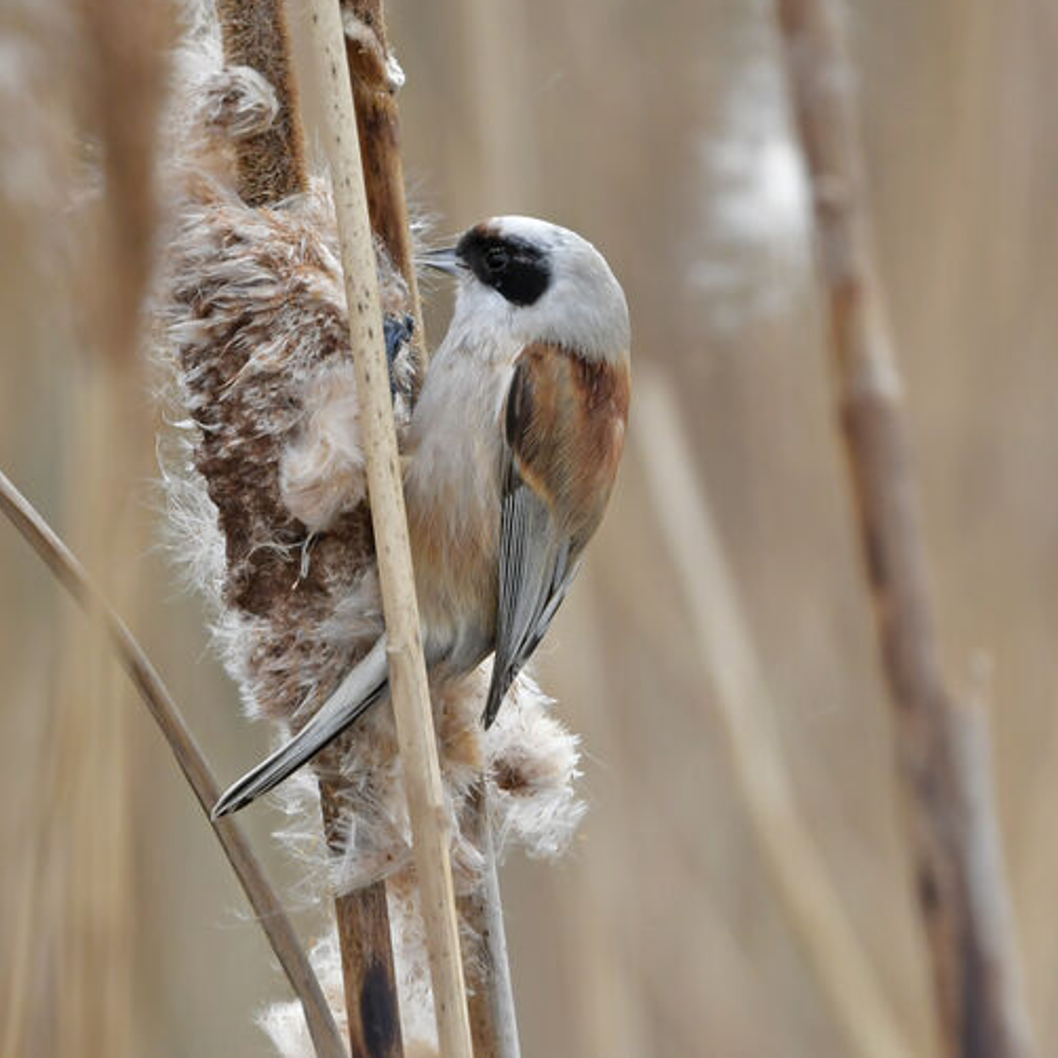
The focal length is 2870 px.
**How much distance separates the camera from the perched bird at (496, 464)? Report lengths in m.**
0.439

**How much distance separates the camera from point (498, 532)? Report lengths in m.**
0.433

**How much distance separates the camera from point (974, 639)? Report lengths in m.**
0.614

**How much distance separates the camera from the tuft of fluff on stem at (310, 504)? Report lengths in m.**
0.372

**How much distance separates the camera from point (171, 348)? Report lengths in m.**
0.381

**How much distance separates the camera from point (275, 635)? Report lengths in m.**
0.374

